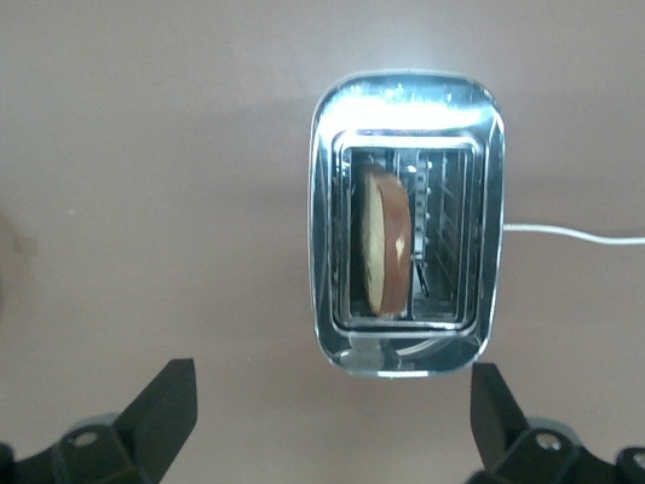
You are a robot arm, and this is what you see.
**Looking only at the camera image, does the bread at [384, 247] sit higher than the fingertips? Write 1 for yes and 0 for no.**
1.

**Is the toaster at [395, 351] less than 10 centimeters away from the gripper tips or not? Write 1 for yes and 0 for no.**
0

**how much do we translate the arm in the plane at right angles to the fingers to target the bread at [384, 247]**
Slide 2.2 centimeters right and 1.1 centimeters up.

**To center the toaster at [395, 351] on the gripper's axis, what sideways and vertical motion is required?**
Go 3.4 centimeters right and 8.8 centimeters down.

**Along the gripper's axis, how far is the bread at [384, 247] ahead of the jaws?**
Around 16.0 centimeters forward.

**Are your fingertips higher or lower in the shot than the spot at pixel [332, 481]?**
In the shot, the fingertips appear higher than the spot at pixel [332, 481].

